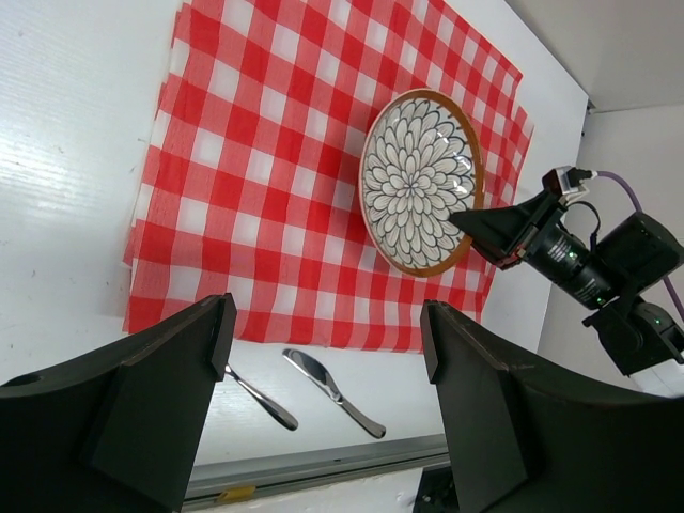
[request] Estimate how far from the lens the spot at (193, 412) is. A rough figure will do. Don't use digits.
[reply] Twelve centimetres.
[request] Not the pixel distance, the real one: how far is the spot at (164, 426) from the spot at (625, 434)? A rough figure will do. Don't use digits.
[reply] Nine centimetres.
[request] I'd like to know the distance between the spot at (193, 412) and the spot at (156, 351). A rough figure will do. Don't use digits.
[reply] Three centimetres.
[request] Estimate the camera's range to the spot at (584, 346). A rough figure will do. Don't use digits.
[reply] Eighty-six centimetres.
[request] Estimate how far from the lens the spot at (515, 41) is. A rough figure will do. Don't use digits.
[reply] Sixty-eight centimetres.
